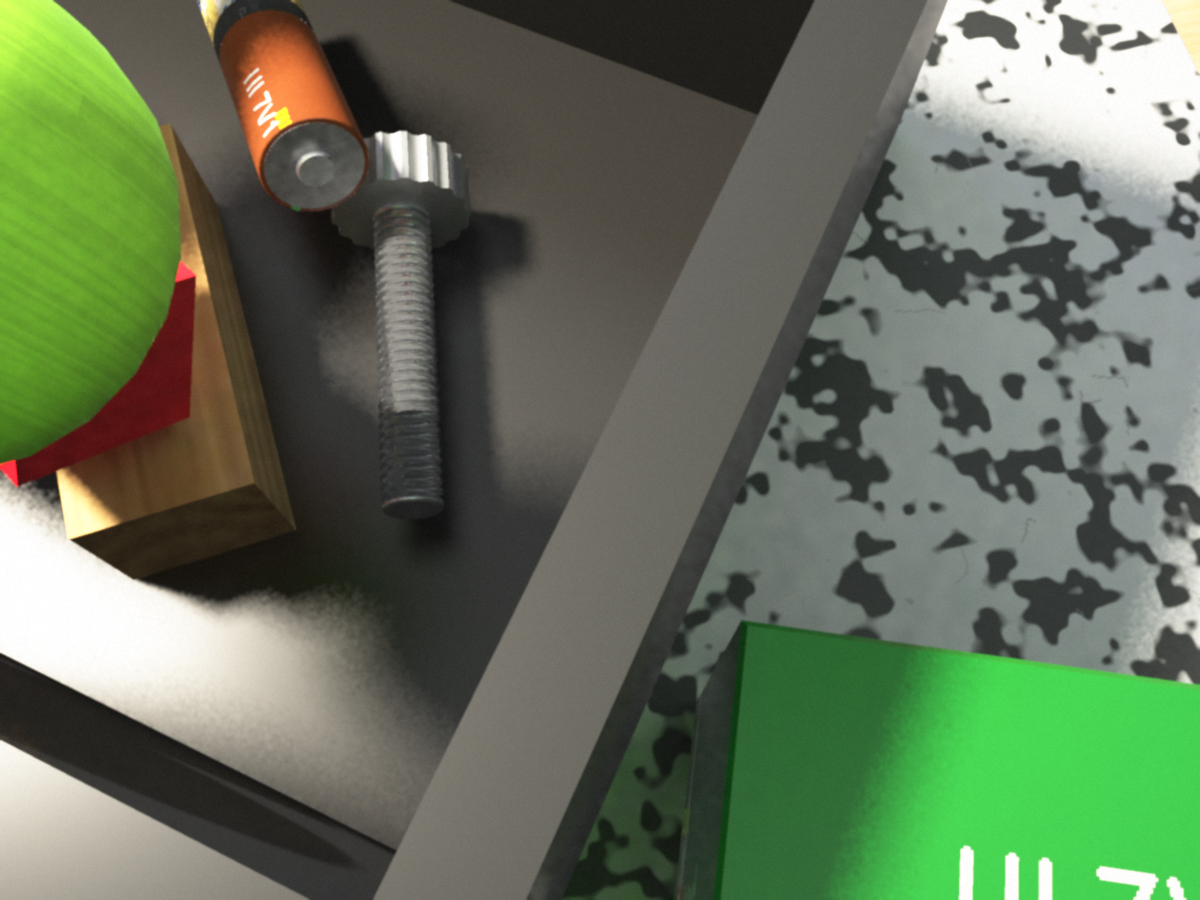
Along the optical axis, the battery near x=287, y=102 is offset behind the spot at pixel x=529, y=818 by 11.3 centimeters.
Along the optical axis, the spot at pixel x=1061, y=134 is offset behind the spot at pixel x=260, y=839 by 14.5 centimeters.
Along the optical axis, the spot at pixel x=1101, y=48 is offset behind the bolt near x=403, y=225 by 4.3 centimeters.
Along the optical axis, the spot at pixel x=575, y=871 is offset behind the spot at pixel x=808, y=725 by 6.5 centimeters.
The depth of the spot at pixel x=137, y=86 is 26.4 centimeters.
